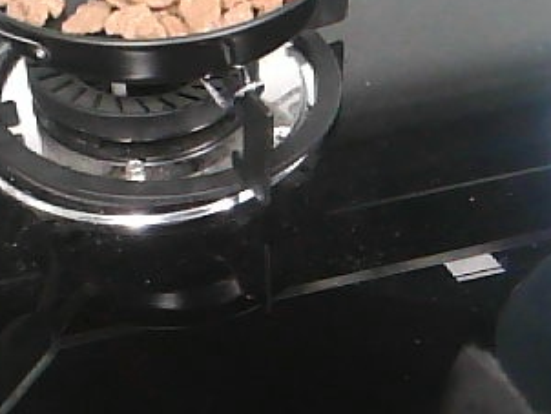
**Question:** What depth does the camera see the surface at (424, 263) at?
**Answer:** 14.5 inches

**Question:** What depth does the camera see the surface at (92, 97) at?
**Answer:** 15.4 inches

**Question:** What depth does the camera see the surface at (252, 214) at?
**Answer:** 15.3 inches

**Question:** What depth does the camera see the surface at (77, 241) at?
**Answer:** 14.8 inches

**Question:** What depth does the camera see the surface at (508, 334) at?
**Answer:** 13.5 inches

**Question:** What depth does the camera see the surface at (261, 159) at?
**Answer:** 14.6 inches

